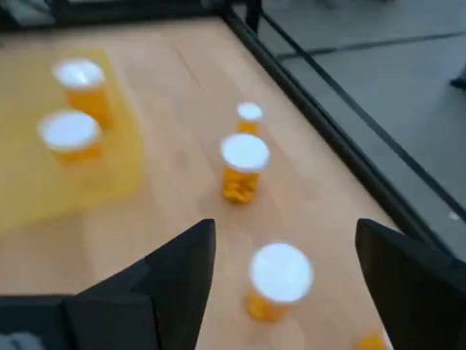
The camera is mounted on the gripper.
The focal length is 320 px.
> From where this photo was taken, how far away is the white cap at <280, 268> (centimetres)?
22.7 centimetres
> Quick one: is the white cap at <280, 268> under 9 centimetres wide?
Yes
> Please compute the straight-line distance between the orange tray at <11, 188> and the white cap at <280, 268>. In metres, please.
0.277 metres
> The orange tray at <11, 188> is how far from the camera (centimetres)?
30.7 centimetres
